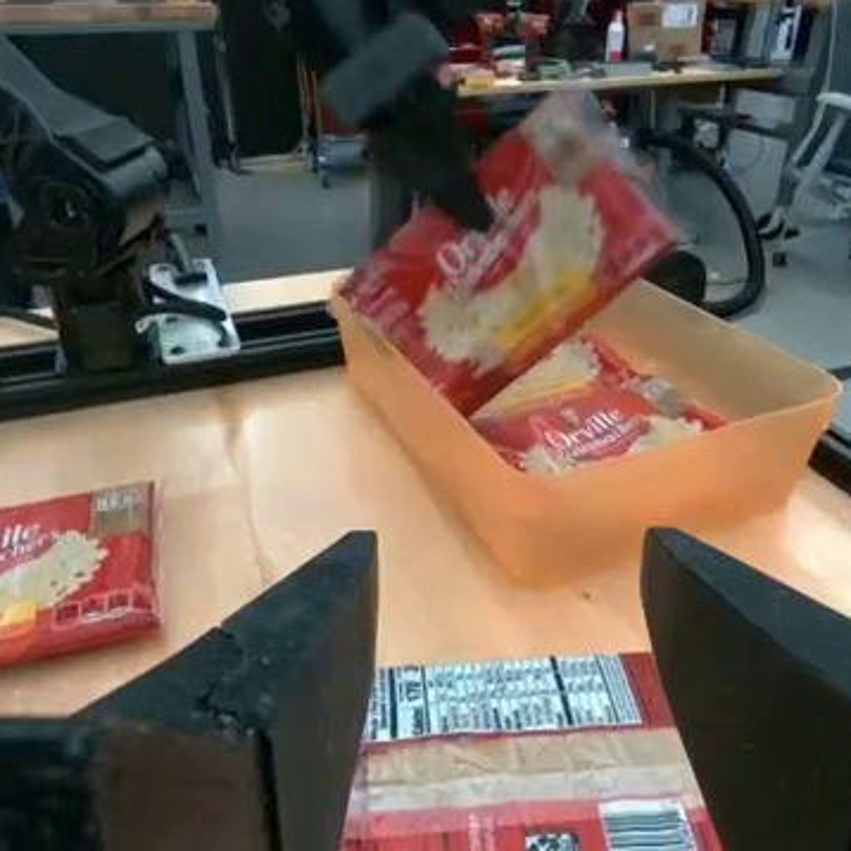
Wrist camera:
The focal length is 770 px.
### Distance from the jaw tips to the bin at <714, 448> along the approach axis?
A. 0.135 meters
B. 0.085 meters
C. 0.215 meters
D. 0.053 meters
C

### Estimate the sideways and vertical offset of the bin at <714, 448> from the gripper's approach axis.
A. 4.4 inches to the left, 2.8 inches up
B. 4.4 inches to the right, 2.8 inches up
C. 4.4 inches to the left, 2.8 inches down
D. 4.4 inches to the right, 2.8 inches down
D

